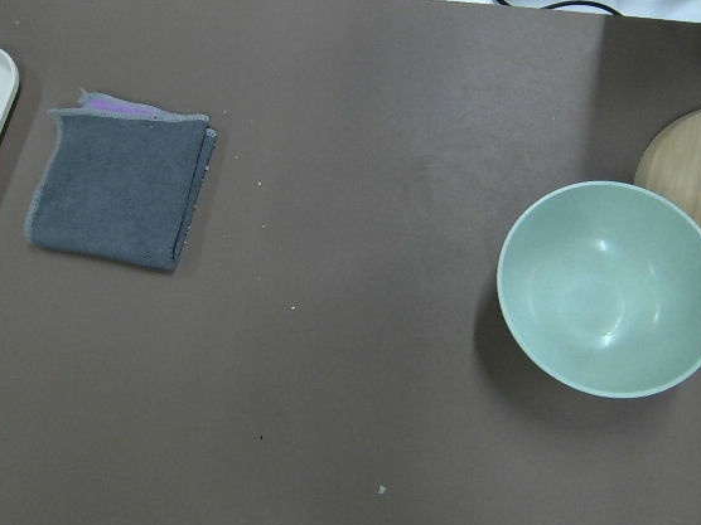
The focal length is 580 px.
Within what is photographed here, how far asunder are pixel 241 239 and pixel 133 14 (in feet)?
0.763

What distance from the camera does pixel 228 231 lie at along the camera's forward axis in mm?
447

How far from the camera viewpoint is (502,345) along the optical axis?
407 mm

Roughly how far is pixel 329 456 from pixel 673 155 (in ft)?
1.061

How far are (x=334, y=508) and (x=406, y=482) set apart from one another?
5.1 centimetres

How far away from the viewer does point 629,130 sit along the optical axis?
1.421 feet

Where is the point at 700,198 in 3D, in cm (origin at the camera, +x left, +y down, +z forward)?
(-24.5, -4.5, 40.6)

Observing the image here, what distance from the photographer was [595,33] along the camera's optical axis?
0.454 metres

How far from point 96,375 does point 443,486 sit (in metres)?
0.260

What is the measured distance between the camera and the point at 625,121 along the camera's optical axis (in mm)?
435

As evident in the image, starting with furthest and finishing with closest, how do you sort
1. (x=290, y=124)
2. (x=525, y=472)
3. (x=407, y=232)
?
(x=290, y=124)
(x=407, y=232)
(x=525, y=472)

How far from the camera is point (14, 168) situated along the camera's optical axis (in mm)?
479

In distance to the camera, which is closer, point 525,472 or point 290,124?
point 525,472

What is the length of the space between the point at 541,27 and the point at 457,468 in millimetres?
343

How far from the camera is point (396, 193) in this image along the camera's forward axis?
44.0cm

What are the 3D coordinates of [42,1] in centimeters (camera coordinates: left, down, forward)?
(27.5, -23.3, 51.5)

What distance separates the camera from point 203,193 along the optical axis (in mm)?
456

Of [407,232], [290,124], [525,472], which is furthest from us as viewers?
[290,124]

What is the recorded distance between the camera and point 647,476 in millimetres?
379

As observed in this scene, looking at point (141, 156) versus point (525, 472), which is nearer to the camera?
point (525, 472)

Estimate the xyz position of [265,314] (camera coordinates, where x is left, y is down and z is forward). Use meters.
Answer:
(0.062, 0.038, 0.429)

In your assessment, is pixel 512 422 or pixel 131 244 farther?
pixel 131 244

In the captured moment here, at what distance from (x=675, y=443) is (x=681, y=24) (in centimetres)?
31.6
